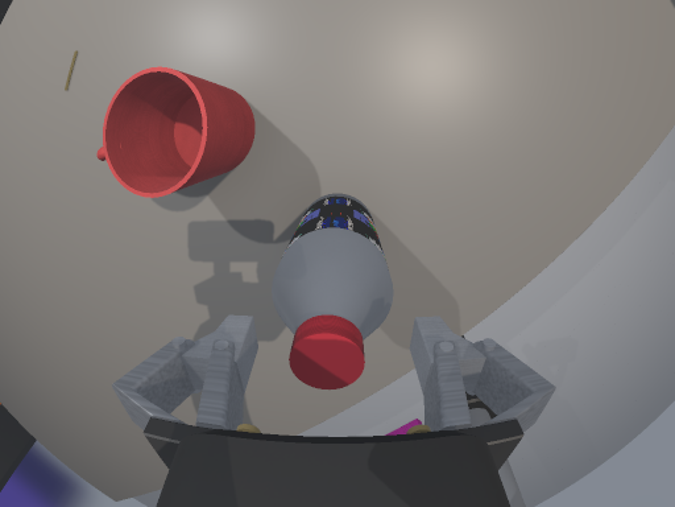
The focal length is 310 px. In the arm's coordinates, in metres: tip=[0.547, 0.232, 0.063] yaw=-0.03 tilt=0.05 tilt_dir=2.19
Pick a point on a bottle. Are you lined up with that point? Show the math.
Bottle: at (332, 291)
Where the gripper would land: (336, 301)
Error right in the picture ≈ -0.001 m
Error up in the picture ≈ 0.003 m
Picture right, in the arm's axes = (cos(yaw), sin(yaw)) = (cos(-0.03), sin(-0.03)) = (1.000, -0.030)
Picture up, in the arm's axes = (-sin(yaw), cos(yaw)) = (0.030, 1.000)
Move = error right * picture right + error up * picture up = -0.001 * (1.000, -0.030) + 0.003 * (0.030, 1.000) = (-0.001, 0.003) m
New position = tip + move = (0.547, 0.232) + (-0.001, 0.003) = (0.546, 0.235) m
Distance to move = sqrt((-0.001)^2 + 0.003^2) = 0.003 m
Lined up (within 0.02 m)? 0.003 < 0.02, so yes
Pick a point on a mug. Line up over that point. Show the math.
Mug: at (172, 131)
Where the gripper would land: (336, 301)
Error right in the picture ≈ -0.158 m
Error up in the picture ≈ 0.082 m
Picture right, in the arm's axes = (cos(yaw), sin(yaw)) = (cos(-0.03), sin(-0.03)) = (1.000, -0.030)
Picture up, in the arm's axes = (-sin(yaw), cos(yaw)) = (0.030, 1.000)
Move = error right * picture right + error up * picture up = -0.158 * (1.000, -0.030) + 0.082 * (0.030, 1.000) = (-0.156, 0.087) m
New position = tip + move = (0.547, 0.232) + (-0.156, 0.087) = (0.391, 0.319) m
Distance to move = sqrt((-0.156)^2 + 0.087^2) = 0.179 m
Lined up to begin with (within 0.02 m)? 0.179 >= 0.02, so no
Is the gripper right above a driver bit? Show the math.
Driver bit: at (70, 70)
Where the gripper would land: (336, 301)
Error right in the picture ≈ -0.309 m
Error up in the picture ≈ 0.179 m
Picture right, in the arm's axes = (cos(yaw), sin(yaw)) = (cos(-0.03), sin(-0.03)) = (1.000, -0.030)
Picture up, in the arm's axes = (-sin(yaw), cos(yaw)) = (0.030, 1.000)
Move = error right * picture right + error up * picture up = -0.309 * (1.000, -0.030) + 0.179 * (0.030, 1.000) = (-0.304, 0.188) m
New position = tip + move = (0.547, 0.232) + (-0.304, 0.188) = (0.243, 0.420) m
Distance to move = sqrt((-0.304)^2 + 0.188^2) = 0.357 m
Lined up (within 0.02 m)? 0.357 >= 0.02, so no
